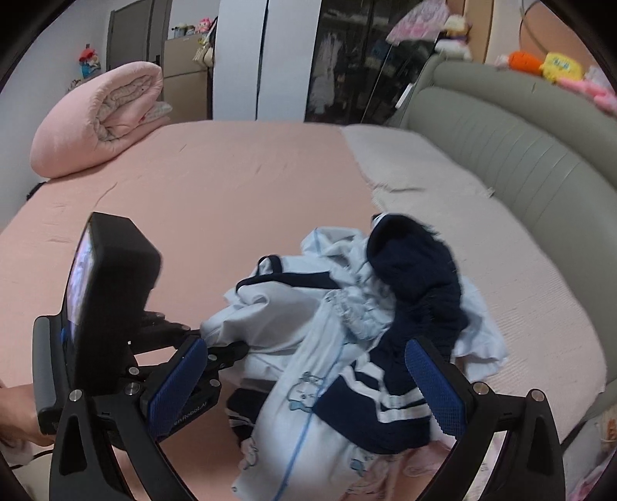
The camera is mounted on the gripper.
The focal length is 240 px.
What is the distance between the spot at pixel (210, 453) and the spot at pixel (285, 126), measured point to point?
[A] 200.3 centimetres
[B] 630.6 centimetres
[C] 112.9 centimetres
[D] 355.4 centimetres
C
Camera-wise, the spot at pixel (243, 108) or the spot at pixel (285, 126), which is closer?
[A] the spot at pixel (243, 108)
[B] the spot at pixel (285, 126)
B
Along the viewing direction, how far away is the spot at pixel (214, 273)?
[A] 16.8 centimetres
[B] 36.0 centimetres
B
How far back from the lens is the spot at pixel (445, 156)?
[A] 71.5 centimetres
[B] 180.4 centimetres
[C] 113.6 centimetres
A
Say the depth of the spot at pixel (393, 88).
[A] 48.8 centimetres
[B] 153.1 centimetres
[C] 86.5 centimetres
B
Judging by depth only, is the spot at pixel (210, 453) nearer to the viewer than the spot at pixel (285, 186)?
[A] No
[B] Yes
B
